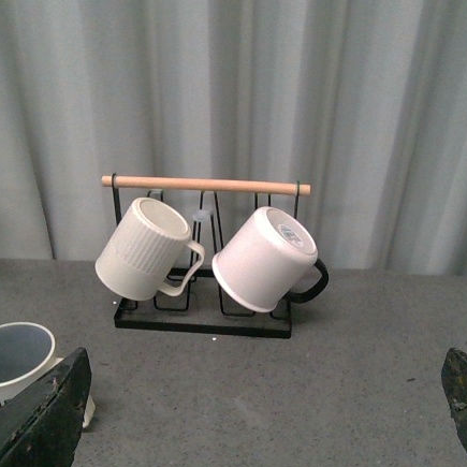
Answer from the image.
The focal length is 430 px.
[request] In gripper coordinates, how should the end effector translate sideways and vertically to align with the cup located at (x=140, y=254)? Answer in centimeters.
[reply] Go 10.0 cm left and 15.8 cm down.
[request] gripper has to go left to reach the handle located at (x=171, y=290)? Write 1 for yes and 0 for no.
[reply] 1
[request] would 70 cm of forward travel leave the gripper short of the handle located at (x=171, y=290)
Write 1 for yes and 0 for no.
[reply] 0
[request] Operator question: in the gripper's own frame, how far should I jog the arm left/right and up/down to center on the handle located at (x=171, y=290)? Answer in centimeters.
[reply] It's 7.3 cm left and 22.5 cm down.
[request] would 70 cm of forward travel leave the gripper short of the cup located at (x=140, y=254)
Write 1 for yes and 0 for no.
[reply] 0
